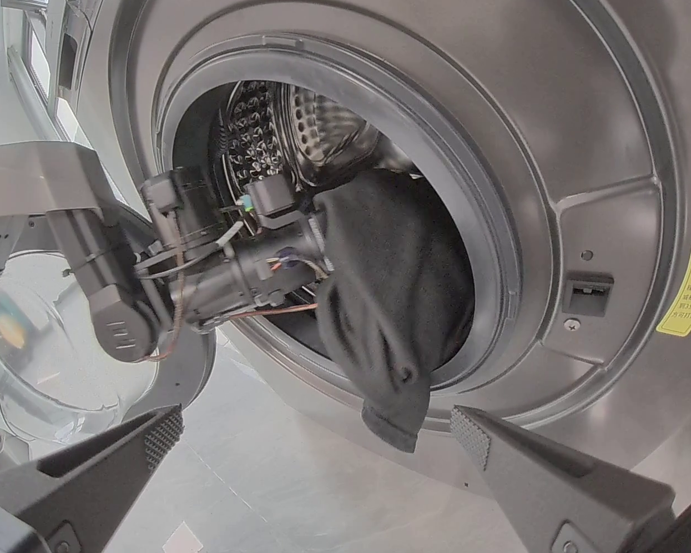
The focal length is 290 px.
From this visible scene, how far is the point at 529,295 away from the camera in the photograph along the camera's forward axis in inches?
5.16

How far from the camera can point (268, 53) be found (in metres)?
0.107

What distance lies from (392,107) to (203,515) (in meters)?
0.766

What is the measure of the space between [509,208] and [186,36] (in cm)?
19.6

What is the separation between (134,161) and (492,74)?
337 millimetres

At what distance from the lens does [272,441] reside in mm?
598

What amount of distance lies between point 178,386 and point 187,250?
32.0 centimetres

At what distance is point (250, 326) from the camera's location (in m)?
0.405

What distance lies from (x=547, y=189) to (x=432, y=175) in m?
0.047

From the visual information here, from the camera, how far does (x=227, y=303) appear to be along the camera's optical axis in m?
0.206

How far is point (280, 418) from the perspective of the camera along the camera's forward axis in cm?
64.2

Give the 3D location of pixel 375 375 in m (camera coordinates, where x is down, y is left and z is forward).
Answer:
(0.060, -0.019, 0.171)

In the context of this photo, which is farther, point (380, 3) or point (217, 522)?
point (217, 522)

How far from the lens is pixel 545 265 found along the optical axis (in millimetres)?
118

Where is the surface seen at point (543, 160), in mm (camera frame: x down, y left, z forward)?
(-42, -75, 92)

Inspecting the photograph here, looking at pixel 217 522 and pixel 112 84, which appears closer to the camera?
pixel 112 84

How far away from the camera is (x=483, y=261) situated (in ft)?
0.431

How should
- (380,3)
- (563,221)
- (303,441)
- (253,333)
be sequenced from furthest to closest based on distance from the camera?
1. (303,441)
2. (253,333)
3. (563,221)
4. (380,3)

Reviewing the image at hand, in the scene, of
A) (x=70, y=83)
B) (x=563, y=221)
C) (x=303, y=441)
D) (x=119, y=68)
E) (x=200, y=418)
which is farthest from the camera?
(x=200, y=418)

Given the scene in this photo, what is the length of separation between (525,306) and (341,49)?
0.478ft

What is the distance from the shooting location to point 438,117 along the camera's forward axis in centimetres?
9.9

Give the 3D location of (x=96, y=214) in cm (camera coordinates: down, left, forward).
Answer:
(-4.7, 18.8, 16.7)

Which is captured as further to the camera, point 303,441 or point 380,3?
point 303,441
